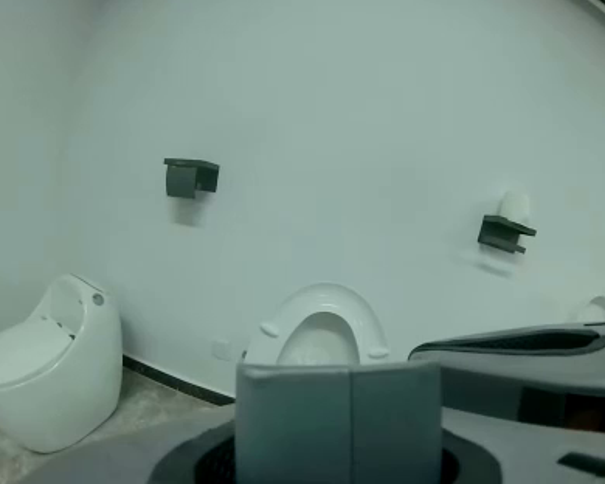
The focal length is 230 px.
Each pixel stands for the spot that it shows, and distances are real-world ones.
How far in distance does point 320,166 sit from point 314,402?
807mm

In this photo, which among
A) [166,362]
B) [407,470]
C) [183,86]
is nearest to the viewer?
[407,470]

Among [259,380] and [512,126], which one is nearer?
[259,380]

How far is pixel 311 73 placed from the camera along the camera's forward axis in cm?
77.3

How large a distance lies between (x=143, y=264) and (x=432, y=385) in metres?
1.210

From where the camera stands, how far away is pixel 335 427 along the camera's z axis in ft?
0.174

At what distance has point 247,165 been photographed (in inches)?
33.42

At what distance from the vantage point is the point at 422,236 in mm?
756

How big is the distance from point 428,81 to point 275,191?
673mm

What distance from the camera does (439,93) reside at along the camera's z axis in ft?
2.283

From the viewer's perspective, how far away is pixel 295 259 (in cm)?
84.6

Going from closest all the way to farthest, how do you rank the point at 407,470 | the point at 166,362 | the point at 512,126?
the point at 407,470 → the point at 512,126 → the point at 166,362

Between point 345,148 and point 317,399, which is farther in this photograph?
point 345,148

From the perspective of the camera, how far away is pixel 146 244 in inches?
38.13

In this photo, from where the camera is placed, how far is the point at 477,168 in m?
0.697

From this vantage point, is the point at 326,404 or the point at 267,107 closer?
the point at 326,404

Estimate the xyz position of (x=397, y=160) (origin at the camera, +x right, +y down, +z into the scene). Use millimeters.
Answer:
(315, -282, 750)

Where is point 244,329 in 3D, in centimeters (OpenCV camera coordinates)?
(-24.6, 35.7, 91.0)

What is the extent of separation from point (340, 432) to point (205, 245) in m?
0.947

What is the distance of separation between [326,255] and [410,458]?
0.777m

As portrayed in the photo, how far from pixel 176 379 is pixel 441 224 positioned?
1.407m

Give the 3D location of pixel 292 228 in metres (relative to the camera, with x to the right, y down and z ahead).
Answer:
(-0.036, -0.048, 0.839)

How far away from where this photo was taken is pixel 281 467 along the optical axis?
0.164ft
